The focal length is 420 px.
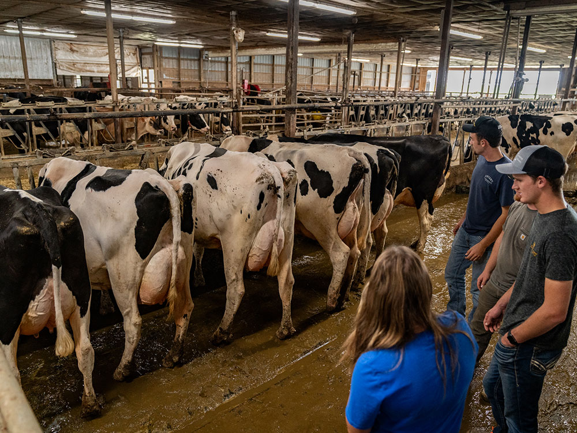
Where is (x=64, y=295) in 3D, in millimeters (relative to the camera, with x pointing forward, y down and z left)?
(2906, 549, 1563)

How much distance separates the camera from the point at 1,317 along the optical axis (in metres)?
2.59

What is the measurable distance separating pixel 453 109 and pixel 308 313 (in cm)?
1810

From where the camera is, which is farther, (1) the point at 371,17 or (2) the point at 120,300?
(1) the point at 371,17

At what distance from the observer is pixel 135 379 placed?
11.6 ft

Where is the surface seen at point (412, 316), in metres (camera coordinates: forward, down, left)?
(1.45, 0.35, -0.43)

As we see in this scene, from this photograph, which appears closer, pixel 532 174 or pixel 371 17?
pixel 532 174

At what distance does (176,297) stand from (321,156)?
7.42 ft

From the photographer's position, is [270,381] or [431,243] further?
[431,243]

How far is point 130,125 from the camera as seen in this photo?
1247 centimetres

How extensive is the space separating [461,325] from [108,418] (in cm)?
273

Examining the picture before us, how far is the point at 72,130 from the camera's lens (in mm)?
11328

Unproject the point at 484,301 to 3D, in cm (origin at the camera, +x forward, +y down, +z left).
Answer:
(300, 61, -142)

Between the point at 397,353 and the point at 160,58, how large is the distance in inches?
1020

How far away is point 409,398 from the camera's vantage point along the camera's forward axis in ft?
4.60

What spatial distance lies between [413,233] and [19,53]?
22.0m

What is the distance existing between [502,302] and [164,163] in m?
4.10

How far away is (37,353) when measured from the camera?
3830 mm

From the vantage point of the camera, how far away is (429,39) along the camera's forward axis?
17891mm

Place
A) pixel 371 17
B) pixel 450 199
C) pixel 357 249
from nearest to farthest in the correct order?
pixel 357 249 → pixel 450 199 → pixel 371 17

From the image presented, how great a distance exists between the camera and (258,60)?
91.0 ft

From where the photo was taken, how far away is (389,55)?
89.4 feet

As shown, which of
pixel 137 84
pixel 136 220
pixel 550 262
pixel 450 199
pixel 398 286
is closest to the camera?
pixel 398 286
